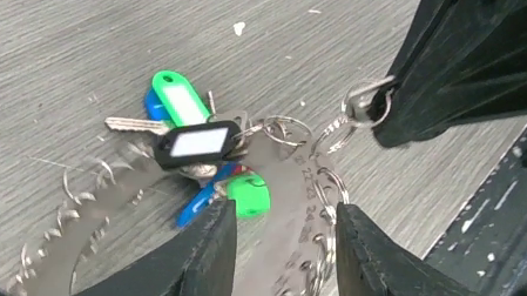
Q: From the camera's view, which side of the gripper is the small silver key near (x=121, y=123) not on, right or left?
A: Right
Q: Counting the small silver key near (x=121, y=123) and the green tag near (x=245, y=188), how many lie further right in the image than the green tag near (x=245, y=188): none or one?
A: None
